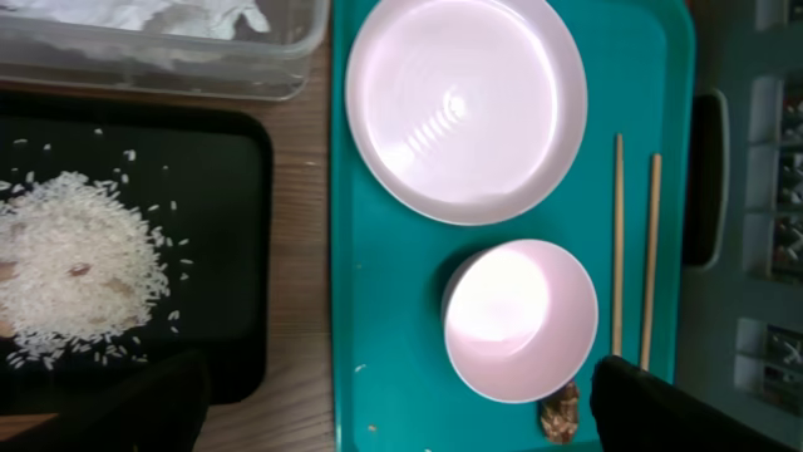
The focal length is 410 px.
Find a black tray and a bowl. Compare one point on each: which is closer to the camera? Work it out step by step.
Black tray: pixel (210, 145), depth: about 27.8 cm
Bowl: pixel (520, 296), depth: about 33.6 cm
Comparison: 27.8 < 33.6
Closer to the camera: black tray
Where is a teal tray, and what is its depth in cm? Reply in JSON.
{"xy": [408, 409], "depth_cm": 32.7}
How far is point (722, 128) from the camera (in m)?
0.341
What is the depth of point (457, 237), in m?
0.324
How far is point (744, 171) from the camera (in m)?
0.326
